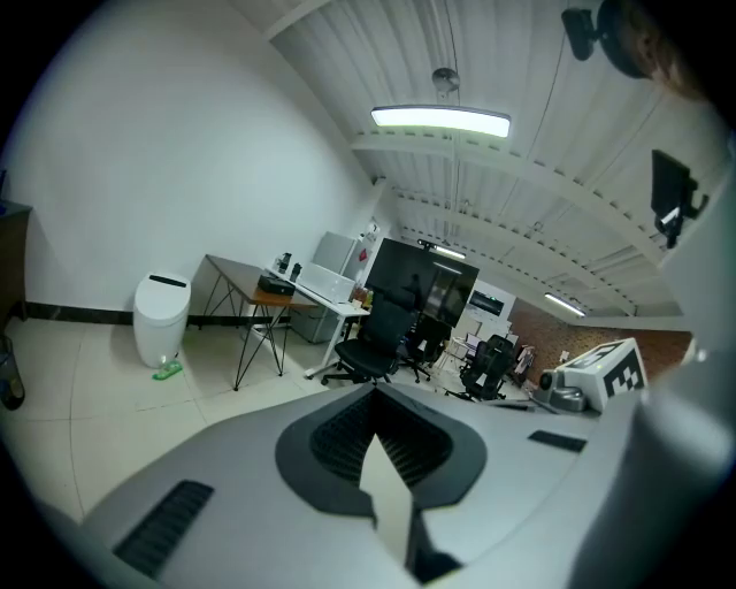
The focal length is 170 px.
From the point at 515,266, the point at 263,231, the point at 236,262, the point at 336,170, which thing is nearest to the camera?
the point at 236,262

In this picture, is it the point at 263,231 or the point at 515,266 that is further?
the point at 515,266

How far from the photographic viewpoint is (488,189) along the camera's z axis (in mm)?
1860

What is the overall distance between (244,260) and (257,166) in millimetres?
928

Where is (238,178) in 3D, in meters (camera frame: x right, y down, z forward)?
(-1.158, -1.040, 1.130)

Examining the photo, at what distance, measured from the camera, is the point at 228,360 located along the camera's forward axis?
117.6 cm

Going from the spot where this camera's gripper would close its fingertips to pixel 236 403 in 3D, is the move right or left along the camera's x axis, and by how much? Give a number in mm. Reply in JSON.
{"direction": "left", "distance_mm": 903}

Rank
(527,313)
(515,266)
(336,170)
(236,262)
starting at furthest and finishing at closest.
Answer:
(527,313) → (515,266) → (336,170) → (236,262)

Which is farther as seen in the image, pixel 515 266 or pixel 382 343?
pixel 515 266

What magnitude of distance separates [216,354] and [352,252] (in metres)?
1.775

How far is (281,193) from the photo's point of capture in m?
1.556

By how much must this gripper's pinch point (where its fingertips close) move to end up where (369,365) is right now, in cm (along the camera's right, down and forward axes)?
(-1.8, 52.0, 130.3)

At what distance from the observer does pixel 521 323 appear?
4.380 m

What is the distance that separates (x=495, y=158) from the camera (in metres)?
1.268

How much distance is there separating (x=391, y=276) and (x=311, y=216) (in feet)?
4.176

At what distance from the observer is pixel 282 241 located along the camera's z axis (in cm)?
184.3

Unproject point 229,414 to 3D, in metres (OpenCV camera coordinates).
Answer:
(-0.874, 0.726, 0.775)

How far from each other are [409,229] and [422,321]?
3.163 meters

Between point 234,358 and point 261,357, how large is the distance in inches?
10.59

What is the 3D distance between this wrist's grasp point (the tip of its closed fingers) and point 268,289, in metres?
1.178

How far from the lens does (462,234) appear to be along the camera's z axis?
346.5cm

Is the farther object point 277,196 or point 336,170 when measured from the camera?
point 336,170

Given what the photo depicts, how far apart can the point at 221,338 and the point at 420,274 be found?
2.202 m

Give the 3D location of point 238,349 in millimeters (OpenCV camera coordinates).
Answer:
(-1249, 489, 1380)

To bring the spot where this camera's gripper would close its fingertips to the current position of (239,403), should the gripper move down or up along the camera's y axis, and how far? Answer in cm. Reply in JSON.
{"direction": "down", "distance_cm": 65.7}

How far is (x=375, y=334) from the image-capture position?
1.813 m

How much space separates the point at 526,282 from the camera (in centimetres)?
351.3
